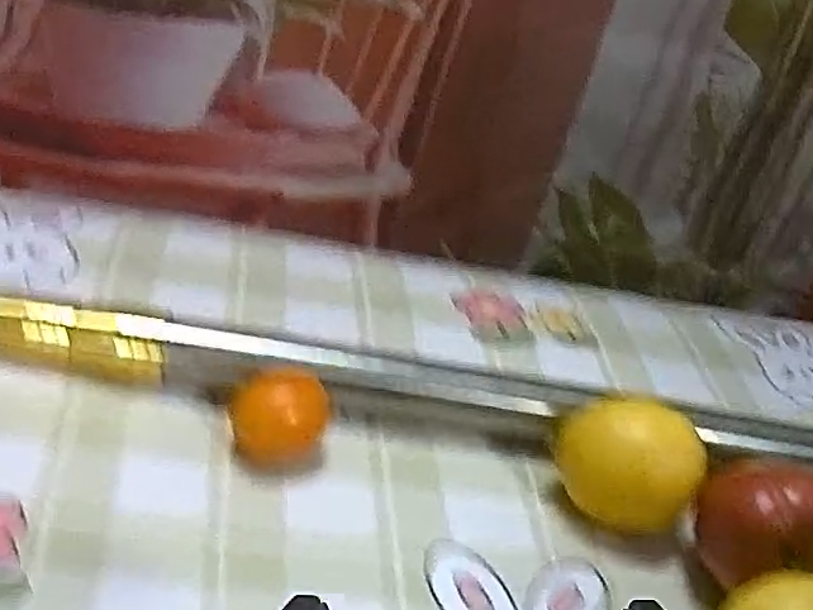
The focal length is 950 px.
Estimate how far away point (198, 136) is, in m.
0.634
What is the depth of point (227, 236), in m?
0.496
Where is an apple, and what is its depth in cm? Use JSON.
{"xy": [764, 514], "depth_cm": 35.3}
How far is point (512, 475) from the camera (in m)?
0.406
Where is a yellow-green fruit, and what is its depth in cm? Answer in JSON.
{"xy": [630, 457], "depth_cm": 37.2}
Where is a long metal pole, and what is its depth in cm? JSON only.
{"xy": [144, 348], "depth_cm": 36.9}
